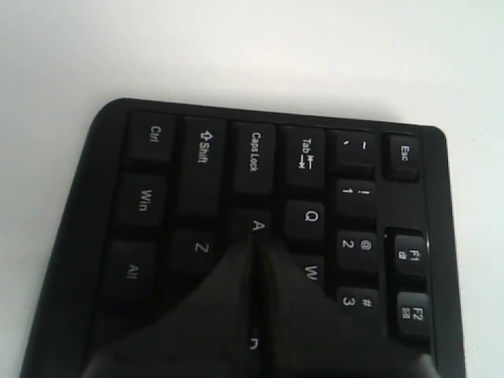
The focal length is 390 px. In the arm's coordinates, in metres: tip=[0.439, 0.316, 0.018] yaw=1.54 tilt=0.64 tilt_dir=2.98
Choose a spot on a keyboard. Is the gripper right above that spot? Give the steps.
Keyboard: pixel (198, 173)
Going straight down, the gripper lands at: (246, 282)
Offset right in the image: about -0.020 m
Offset up in the image: about 0.037 m
Image right, in the arm's axes = (cos(yaw), sin(yaw)) = (cos(1.54), sin(1.54)) = (0.031, 1.000)
Image up, in the arm's axes = (-sin(yaw), cos(yaw)) = (-1.000, 0.031)
Move = offset right * image right + offset up * image up = -0.020 * (0.031, 1.000) + 0.037 * (-1.000, 0.031) = (-0.038, -0.019) m
Target = tip + move = (0.439, 0.316) + (-0.038, -0.019) = (0.401, 0.297) m
Distance to move = sqrt((-0.038)^2 + (-0.019)^2) = 0.042 m
Lined up (within 0.02 m)? 0.042 >= 0.02, so no
